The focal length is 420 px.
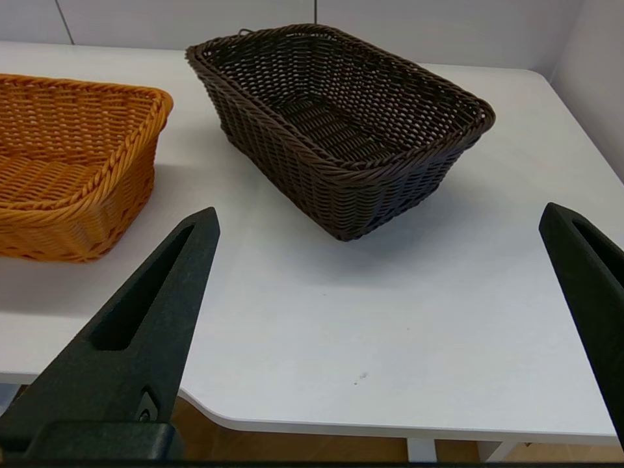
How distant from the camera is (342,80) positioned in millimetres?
523

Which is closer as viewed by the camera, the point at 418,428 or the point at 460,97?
the point at 418,428

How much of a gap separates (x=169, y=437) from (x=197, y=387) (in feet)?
0.750

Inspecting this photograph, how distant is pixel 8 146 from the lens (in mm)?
466

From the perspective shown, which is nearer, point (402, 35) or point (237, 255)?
point (237, 255)

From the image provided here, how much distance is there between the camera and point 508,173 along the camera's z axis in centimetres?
45.6

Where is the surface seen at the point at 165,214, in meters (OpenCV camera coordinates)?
(-0.137, -0.019, 0.406)

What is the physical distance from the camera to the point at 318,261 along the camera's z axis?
0.358 meters

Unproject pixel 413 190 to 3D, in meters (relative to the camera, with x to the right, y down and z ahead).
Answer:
(0.093, -0.040, 0.378)

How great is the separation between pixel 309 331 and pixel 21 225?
20.7 cm

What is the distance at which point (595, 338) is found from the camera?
9.3cm

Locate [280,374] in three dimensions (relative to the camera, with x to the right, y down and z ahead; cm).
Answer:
(-2.1, 9.4, 28.1)

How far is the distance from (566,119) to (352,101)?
0.300m

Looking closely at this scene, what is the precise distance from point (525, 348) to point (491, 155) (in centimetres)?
26.6

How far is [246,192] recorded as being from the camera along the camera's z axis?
432mm

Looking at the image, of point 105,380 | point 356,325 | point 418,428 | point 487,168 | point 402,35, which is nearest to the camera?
point 105,380

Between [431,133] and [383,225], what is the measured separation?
12.1 centimetres

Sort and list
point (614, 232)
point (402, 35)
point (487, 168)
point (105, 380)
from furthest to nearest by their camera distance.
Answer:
point (402, 35)
point (487, 168)
point (614, 232)
point (105, 380)

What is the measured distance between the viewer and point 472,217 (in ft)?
1.315

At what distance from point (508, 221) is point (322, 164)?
0.204 meters

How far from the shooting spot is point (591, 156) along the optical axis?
48.4 cm

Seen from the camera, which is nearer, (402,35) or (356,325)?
(356,325)

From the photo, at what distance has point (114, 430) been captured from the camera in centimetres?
6.3
